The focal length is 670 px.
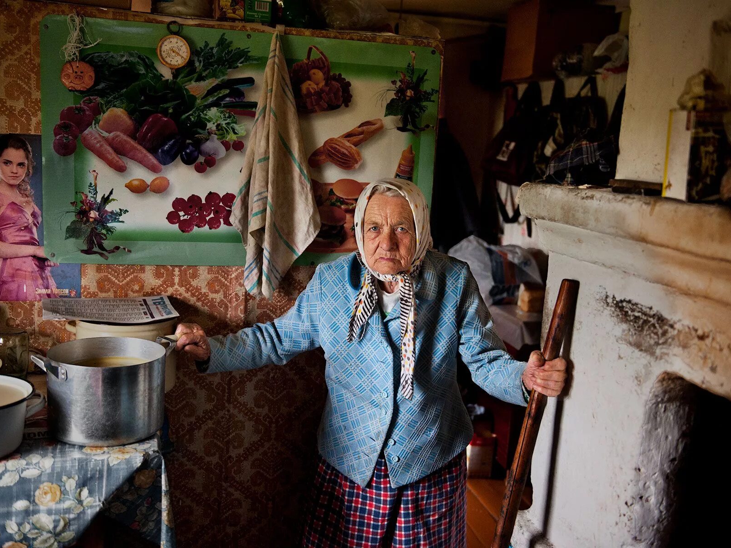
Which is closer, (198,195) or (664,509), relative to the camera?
(664,509)

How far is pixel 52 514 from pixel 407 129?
139cm

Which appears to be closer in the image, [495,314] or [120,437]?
[120,437]

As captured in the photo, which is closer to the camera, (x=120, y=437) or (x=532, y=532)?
(x=120, y=437)

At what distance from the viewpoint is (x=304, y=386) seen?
2.11m

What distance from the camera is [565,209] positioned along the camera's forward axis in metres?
1.52

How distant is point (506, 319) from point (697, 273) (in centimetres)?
208

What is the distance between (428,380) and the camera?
1767 millimetres

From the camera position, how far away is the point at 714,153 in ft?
4.08

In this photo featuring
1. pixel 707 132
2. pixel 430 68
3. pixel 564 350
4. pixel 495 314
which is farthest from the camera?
pixel 495 314

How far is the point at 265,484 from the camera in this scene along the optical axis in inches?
83.9

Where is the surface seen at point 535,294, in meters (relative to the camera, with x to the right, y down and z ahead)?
(0.84, 0.10, 3.33)

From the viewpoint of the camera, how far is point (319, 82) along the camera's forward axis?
194cm

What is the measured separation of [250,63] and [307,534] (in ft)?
4.35

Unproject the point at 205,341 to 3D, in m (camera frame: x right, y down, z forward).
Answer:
(-0.41, 0.18, 1.73)

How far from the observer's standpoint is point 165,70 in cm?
182

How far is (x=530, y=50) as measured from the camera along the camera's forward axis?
11.9ft

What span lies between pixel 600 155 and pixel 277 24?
0.96 meters

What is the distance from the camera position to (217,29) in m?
1.85

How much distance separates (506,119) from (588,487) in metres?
2.96

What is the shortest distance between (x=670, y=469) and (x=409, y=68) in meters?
1.29

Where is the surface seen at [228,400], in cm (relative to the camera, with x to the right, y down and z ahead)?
(-42, 39, 205)

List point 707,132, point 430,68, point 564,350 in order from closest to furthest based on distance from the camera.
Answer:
point 707,132
point 564,350
point 430,68
